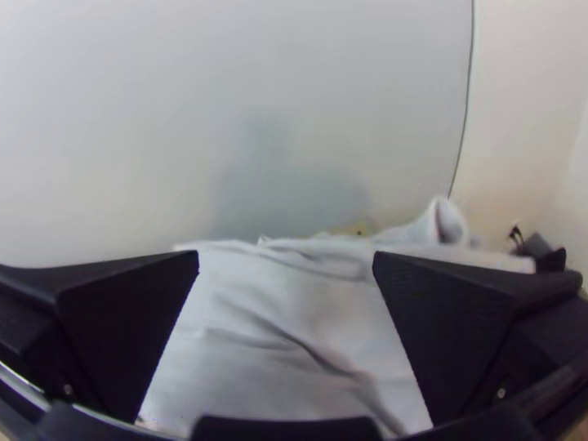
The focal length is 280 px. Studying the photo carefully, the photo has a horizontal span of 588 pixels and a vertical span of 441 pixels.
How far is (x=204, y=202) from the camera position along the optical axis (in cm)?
43.3

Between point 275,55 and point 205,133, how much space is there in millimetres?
144

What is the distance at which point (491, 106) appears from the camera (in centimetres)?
46.7

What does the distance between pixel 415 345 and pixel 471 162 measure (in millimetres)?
637

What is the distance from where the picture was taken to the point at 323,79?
35.9 centimetres

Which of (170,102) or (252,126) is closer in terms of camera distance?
(170,102)

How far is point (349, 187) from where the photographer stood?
50.4 cm

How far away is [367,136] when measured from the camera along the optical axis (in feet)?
1.46

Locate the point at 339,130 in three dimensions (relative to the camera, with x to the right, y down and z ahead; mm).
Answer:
(72, -140, 421)

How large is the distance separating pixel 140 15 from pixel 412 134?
478mm

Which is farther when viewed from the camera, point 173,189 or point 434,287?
point 173,189

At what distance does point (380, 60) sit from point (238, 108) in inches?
8.90

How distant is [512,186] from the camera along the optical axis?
696 millimetres

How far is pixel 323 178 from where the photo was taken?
1.548 feet

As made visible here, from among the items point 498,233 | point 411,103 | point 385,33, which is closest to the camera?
point 385,33

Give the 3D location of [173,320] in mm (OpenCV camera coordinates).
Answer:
(-41, 36, 86)

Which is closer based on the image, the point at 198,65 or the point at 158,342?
the point at 158,342

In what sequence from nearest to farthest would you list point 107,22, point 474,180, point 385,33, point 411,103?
point 107,22
point 385,33
point 411,103
point 474,180

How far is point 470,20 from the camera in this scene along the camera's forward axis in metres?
0.34

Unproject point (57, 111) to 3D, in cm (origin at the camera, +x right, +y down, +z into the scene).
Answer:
(-32.7, -13.8, 26.1)

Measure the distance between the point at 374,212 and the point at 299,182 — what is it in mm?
198

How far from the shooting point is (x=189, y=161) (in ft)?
1.25

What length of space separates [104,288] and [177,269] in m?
0.04
